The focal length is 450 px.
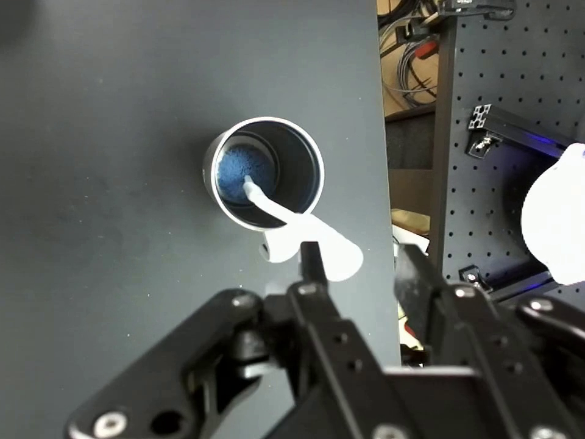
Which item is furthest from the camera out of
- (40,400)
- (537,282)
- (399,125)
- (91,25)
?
(399,125)

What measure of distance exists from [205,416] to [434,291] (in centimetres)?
7.5

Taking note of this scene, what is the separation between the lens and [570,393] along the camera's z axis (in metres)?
0.117

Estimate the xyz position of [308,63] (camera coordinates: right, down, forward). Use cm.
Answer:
(1.9, -19.1, 54.7)

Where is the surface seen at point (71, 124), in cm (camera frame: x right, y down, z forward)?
(-25.2, -10.8, 50.4)

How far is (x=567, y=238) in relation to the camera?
60.0 centimetres

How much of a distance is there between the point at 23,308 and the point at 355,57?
503 millimetres

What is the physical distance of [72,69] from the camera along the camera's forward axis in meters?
0.498

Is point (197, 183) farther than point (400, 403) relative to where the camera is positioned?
Yes

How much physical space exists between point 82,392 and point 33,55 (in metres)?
0.402

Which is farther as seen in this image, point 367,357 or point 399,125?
point 399,125

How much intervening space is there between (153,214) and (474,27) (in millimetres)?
468

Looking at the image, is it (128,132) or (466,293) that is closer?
(466,293)

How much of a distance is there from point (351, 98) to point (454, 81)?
139mm

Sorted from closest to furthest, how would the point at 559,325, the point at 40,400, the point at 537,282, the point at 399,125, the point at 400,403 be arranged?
the point at 400,403, the point at 559,325, the point at 40,400, the point at 537,282, the point at 399,125

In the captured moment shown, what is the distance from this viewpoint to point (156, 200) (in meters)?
0.534

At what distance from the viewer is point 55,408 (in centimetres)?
54.4

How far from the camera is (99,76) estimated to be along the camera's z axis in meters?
0.504

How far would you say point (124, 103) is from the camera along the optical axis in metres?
0.513

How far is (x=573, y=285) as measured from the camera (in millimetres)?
664

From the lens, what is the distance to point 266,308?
0.125 meters

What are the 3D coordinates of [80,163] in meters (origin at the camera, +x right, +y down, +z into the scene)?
(-0.246, -0.065, 0.512)

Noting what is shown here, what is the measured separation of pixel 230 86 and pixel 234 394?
0.467 m
